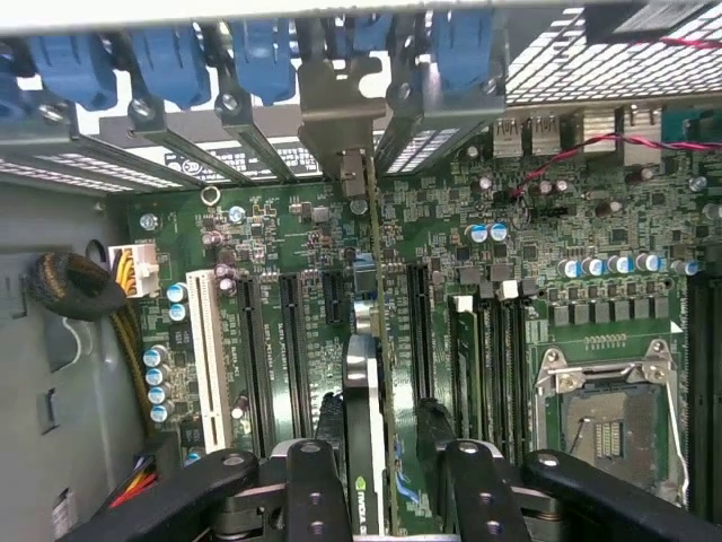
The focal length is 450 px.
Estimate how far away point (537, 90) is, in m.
0.16
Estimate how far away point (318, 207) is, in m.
0.21
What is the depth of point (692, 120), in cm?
21.2
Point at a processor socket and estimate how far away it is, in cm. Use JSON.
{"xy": [609, 417], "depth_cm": 22.8}
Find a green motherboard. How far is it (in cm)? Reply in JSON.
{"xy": [531, 213], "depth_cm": 21.7}
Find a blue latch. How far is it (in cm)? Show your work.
Pixel: (266, 58)
Edges: (235, 64), (290, 57)
Size in pixels = √((290 − 235)² + (64 − 57)²) = 55 px
Real size ≈ 1.1 cm
Depth = focal length × real size ÷ size in pixels = 450 × 1.1 ÷ 55 = 9.0 cm
